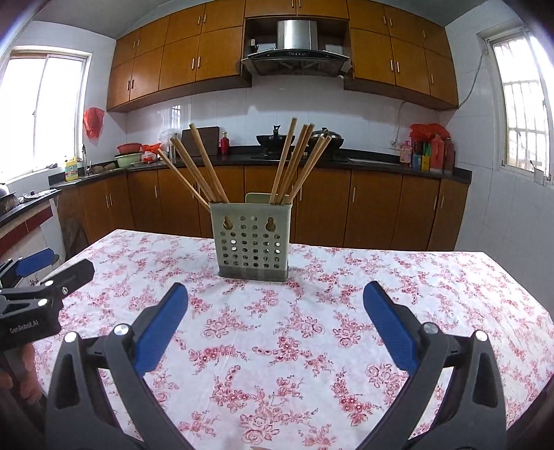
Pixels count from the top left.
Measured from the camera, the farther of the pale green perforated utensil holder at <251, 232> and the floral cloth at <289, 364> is the pale green perforated utensil holder.
